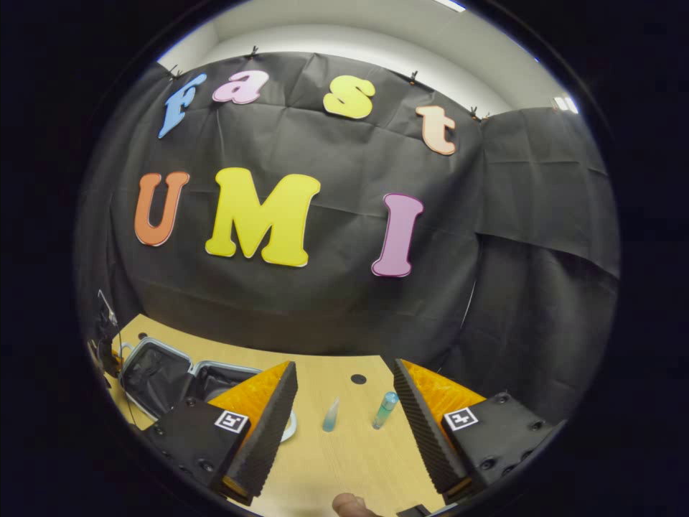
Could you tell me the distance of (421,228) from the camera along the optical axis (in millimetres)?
889

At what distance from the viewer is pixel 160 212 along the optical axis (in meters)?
0.71

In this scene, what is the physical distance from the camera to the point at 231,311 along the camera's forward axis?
2.566 ft

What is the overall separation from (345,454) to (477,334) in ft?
2.76

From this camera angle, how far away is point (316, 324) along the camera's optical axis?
2.765ft

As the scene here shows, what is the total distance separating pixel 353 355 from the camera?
89.7cm

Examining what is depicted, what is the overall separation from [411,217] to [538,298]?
2.094 ft

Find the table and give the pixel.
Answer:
(345, 459)

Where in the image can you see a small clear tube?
(331, 415)

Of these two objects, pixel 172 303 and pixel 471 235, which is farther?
pixel 471 235

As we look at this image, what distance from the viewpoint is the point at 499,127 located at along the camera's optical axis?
0.85 meters

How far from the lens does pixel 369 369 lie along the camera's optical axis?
0.81 metres

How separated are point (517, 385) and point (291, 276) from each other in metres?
1.07

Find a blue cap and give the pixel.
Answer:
(391, 398)

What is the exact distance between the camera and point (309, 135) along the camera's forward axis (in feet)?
2.48

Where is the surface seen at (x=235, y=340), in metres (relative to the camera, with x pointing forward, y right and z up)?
(0.800, -0.428, -0.355)

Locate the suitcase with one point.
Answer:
[162,370]

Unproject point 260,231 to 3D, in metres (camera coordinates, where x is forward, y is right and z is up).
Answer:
(0.755, -0.279, 0.108)

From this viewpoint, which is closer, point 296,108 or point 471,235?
point 296,108

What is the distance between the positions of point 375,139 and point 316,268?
607 mm
